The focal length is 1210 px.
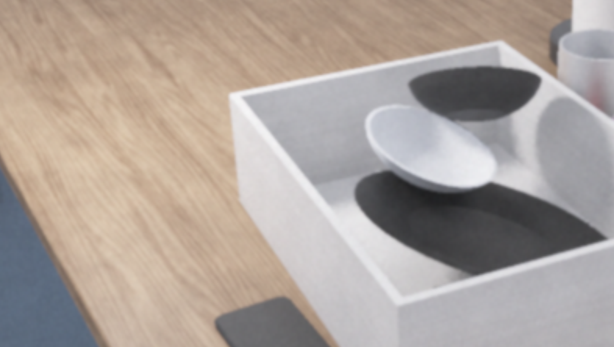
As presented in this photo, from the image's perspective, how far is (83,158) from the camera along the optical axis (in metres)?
1.35

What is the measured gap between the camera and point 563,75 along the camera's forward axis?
4.175 feet

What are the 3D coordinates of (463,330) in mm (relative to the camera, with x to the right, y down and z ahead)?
(115, 116, 888)

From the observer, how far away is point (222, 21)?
5.571 ft

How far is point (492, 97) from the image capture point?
111.0cm

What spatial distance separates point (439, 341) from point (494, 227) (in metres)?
0.23

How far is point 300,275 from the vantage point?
42.76 inches

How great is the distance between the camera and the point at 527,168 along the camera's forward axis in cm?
126.2

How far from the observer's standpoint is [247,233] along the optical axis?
46.82 inches

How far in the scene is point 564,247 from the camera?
1.07m

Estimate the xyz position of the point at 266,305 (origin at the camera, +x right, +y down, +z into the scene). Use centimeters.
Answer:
(-3.5, 11.5, 106.4)

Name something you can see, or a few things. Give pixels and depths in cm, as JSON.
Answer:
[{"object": "bowl", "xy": [430, 149], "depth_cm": 117.4}, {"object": "plate", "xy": [472, 224], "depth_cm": 108.4}]
